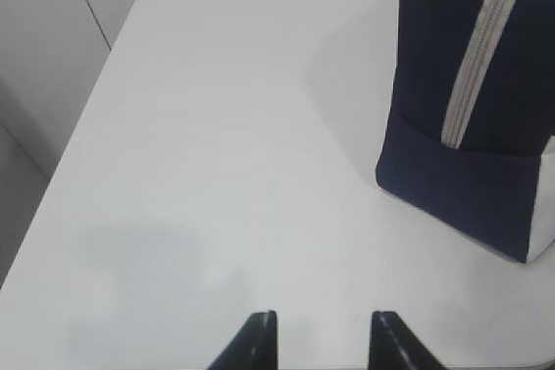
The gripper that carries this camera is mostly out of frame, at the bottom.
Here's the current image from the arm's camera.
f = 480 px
How far forward until the jaws are level with the lunch bag at (490,118)? No need to be exact. Write numbers in words.
Answer:
One hundred fifty-five millimetres
To line the hand up with the lunch bag at (490,118), how far left or right, and how far up or down? No need to be exact. Write numbers in words.
Answer:
Eighty-eight millimetres to the right; thirty-five millimetres up
